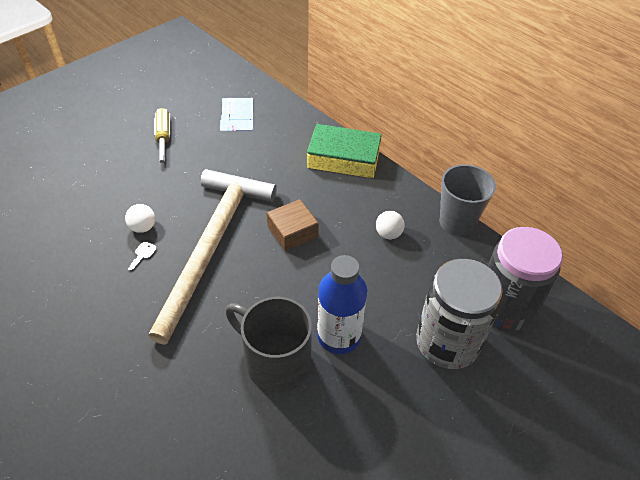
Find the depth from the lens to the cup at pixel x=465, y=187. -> Estimated at 85.9 centimeters.
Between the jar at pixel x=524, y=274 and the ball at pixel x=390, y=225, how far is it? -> Estimated: 20.8 centimeters.
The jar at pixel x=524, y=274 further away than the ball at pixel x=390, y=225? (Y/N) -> N
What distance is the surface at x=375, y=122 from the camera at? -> The camera is 152.1 centimeters from the surface at x=375, y=122.
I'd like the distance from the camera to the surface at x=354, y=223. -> Approximately 87.0 centimeters.
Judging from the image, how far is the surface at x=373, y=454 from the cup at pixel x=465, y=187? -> Looks like 39.8 centimeters.
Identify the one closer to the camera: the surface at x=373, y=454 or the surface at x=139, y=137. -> The surface at x=373, y=454 is closer.
